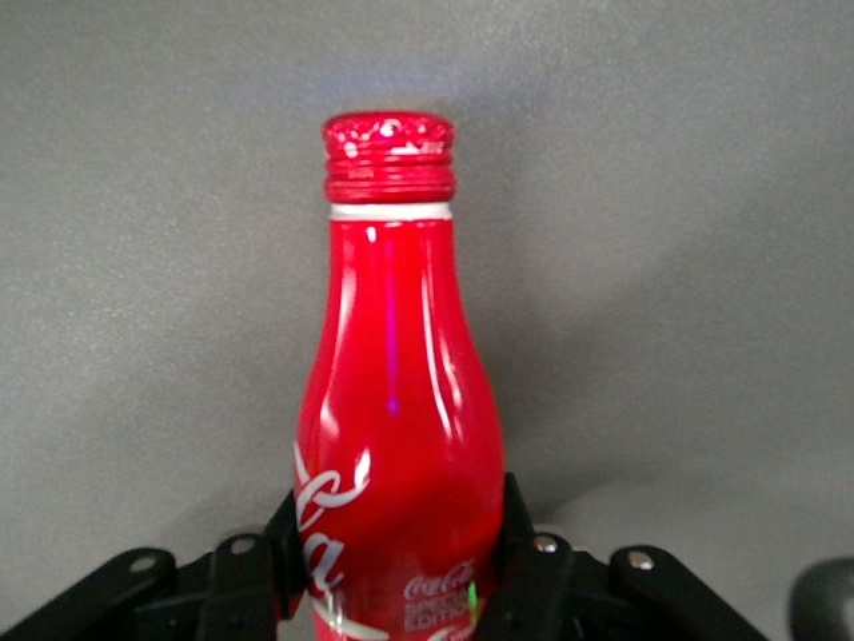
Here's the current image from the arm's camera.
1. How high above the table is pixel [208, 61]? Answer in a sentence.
Pixel [208, 61] is 0 millimeters above the table.
